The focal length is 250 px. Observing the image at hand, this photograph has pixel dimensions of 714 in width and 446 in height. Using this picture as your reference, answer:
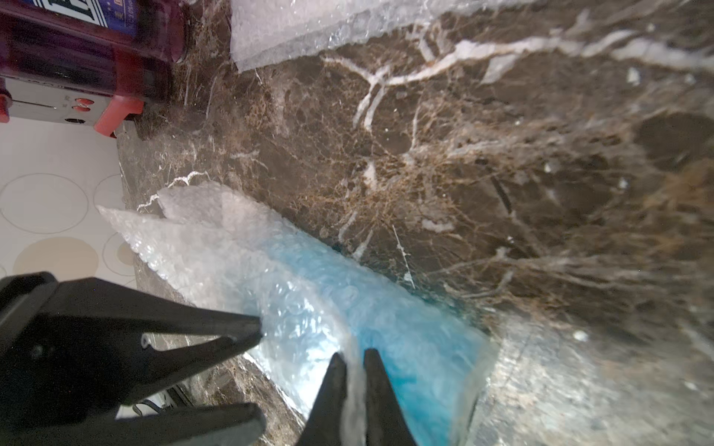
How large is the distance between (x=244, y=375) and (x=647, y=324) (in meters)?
0.320

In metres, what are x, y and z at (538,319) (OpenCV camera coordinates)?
(0.078, 0.039, 0.106)

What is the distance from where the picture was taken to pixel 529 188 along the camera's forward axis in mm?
102

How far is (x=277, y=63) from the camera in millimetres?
183

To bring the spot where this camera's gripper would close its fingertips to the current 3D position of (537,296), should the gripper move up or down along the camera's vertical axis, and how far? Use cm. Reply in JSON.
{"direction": "up", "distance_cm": 2.1}

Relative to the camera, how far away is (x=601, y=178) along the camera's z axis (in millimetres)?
89

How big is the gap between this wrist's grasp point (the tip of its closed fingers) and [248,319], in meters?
0.061

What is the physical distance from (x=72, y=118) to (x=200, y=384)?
0.393 m

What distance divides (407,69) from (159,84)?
310 millimetres

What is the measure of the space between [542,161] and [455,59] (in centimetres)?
5.6

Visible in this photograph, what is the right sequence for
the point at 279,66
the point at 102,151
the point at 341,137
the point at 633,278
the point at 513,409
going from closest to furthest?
the point at 633,278 < the point at 513,409 < the point at 341,137 < the point at 279,66 < the point at 102,151

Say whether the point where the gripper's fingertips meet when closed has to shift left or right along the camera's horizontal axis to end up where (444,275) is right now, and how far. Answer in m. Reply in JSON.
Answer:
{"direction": "right", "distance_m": 0.045}

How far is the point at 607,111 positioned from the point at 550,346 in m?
0.087

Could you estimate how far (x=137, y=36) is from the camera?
22.8cm

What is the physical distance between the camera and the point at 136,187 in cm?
43.5

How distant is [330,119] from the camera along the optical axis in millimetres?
160

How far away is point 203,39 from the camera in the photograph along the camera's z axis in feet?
0.782

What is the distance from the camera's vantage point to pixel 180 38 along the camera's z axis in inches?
9.94

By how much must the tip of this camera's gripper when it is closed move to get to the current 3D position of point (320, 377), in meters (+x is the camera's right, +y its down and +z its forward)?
(-0.015, 0.009, 0.007)

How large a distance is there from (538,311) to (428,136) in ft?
0.287

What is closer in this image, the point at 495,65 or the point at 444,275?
the point at 495,65

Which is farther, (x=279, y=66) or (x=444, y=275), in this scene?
(x=279, y=66)

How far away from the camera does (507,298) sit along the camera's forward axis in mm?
112

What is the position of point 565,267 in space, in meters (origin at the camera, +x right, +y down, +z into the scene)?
(0.083, 0.017, 0.099)

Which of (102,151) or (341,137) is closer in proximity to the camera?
(341,137)

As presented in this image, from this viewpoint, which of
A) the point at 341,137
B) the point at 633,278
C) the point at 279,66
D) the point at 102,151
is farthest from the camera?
the point at 102,151

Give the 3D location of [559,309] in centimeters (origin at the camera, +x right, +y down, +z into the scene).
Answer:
(8.3, 3.3, 10.2)
